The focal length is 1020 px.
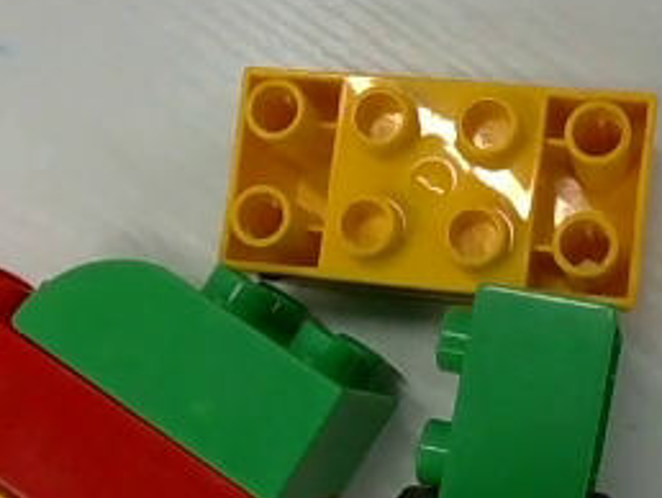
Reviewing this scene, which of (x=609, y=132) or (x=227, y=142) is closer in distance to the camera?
(x=609, y=132)

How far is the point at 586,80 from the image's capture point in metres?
0.16

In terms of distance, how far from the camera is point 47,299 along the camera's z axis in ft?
0.49

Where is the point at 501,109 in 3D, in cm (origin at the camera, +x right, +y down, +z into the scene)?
(2.4, -2.0, 14.4)

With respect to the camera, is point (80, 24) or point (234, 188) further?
point (80, 24)

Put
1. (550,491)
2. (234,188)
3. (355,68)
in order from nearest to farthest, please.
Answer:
(550,491), (234,188), (355,68)

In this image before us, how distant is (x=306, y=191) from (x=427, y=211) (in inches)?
0.76

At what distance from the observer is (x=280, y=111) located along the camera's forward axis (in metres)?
0.16

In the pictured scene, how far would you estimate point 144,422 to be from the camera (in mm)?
142

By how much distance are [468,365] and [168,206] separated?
0.07 meters

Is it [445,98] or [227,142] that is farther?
[227,142]

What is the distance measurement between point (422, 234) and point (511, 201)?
1.4cm

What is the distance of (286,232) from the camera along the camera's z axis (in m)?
0.15

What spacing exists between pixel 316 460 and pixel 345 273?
2.7cm

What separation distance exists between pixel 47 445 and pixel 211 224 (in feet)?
0.16

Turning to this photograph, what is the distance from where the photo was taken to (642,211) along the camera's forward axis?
13.7cm

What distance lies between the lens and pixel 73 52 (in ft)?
0.63

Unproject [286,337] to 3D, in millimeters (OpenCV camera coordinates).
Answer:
(-6, 13, 147)

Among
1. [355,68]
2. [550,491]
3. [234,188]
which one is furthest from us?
[355,68]

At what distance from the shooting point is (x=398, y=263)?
5.77 inches

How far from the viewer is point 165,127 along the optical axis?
18.5 cm

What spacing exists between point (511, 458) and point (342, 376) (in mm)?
26

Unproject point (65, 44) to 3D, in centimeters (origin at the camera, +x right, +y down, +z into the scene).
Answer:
(-4.6, -3.5, 19.3)
